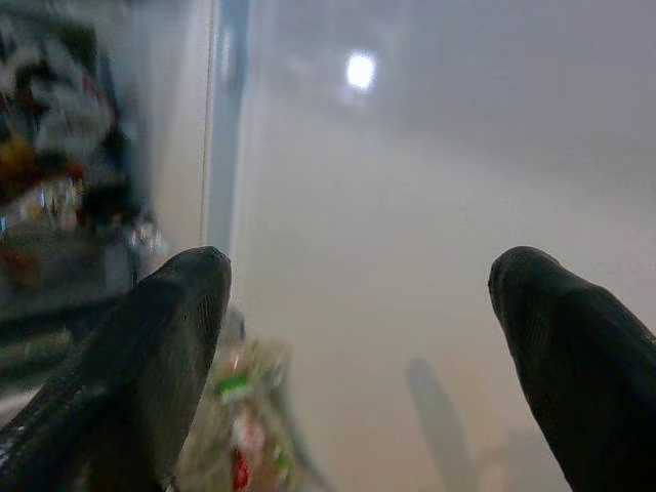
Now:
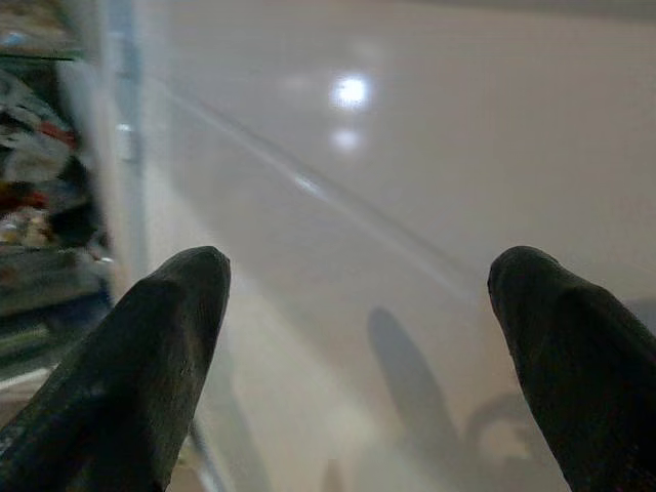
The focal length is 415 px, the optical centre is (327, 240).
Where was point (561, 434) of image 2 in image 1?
on the gripper
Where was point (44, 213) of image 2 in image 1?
[80, 187]
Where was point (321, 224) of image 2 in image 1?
out of view
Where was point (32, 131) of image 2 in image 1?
[73, 87]
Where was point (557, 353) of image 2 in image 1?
on the gripper
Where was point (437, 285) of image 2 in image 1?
out of view
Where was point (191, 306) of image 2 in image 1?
on the gripper
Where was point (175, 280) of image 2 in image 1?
on the gripper
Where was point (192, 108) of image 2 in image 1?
out of view
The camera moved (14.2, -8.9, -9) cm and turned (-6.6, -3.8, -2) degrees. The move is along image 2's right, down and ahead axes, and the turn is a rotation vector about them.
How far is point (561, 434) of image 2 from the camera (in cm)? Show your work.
Same point in image 1: it moves with the camera, so can't triangulate
Estimated depth ~ 7.5 cm
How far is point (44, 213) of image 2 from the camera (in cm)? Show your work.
Same point in image 1: (80, 187)
Lens distortion: small
Corrected for the turn = (80, 187) rotated by (6.6, 3.8, 2) degrees = (114, 132)
Shift in y = 132 - 213 = -81 px
Pixels from centre = 132 - 240 = -108 px
Depth = (focal length * move down - pixels from centre * move ahead) / shift = (415 * (-8.9) - (-108) * (-9)) / (-81) = (-3693.5 - 972) / (-81) = -4665.5 / (-81) = 57.6 cm
